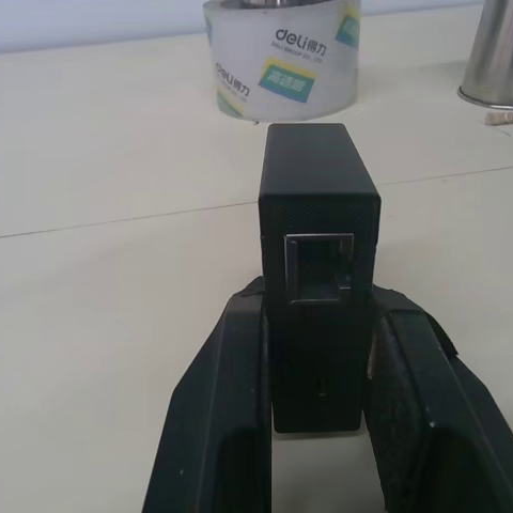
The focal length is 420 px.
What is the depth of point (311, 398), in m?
0.087
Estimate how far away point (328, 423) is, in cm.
9.0
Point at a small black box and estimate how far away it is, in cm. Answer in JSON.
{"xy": [316, 215], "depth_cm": 7.2}
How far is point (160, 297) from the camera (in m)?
0.150
